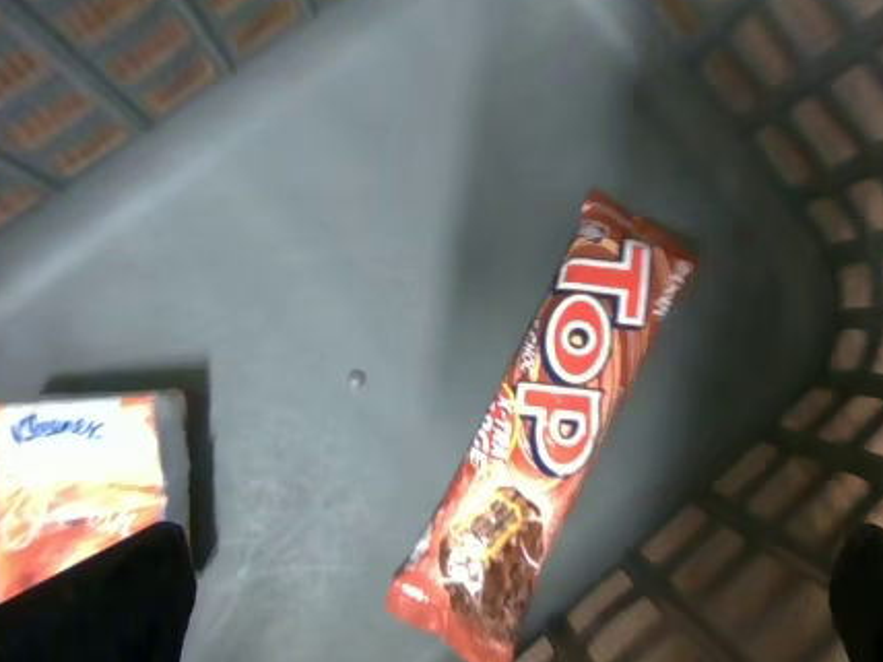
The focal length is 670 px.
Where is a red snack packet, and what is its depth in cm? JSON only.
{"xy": [463, 584], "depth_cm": 24.1}
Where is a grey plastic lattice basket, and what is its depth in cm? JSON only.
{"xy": [875, 114], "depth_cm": 21.6}
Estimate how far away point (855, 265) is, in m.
0.26
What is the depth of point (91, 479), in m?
0.21
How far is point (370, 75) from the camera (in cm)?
25.5
